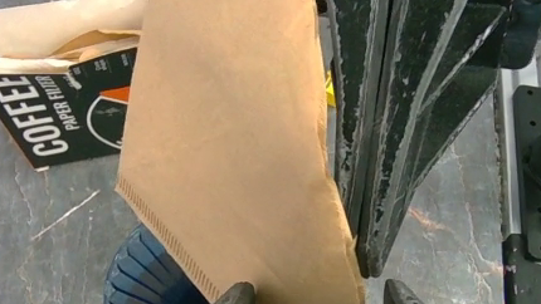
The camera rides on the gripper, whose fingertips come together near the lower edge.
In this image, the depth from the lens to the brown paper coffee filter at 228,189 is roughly 0.147m.
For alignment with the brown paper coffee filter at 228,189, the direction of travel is left.
